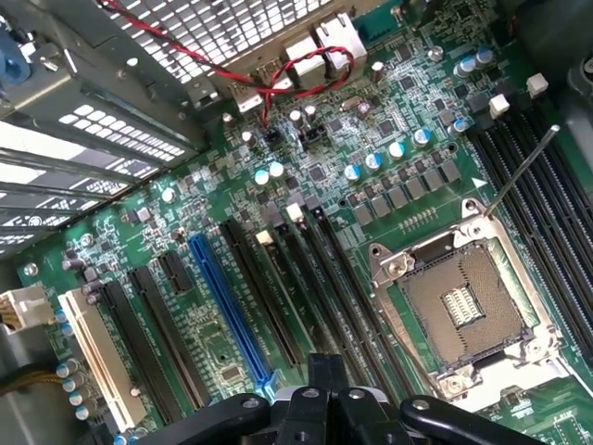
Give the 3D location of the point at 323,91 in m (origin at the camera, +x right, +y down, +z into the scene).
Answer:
(0.016, -0.077, 0.206)

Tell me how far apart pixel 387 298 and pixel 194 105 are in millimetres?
146

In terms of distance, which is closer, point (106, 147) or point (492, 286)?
point (106, 147)

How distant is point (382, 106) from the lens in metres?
0.20

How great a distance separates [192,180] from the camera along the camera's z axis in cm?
21.5

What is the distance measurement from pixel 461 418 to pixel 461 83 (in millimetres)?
176

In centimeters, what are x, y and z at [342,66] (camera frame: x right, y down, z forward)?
(2.3, -7.8, 17.6)

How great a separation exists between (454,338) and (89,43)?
0.702 feet

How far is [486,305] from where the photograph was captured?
19.7 centimetres

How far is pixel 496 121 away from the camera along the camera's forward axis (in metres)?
0.18

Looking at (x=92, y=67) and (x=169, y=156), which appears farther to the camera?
(x=169, y=156)

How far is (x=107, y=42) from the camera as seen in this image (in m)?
0.13

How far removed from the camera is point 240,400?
0.09m

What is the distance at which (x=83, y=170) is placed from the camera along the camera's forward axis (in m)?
0.16

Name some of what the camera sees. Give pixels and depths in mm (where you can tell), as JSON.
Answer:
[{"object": "red wires", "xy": [279, 91]}, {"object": "empty processor socket", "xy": [463, 319], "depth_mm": 200}]

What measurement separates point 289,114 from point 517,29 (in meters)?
0.13

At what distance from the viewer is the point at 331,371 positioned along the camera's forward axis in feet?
0.39

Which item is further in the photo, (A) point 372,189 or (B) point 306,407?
(A) point 372,189
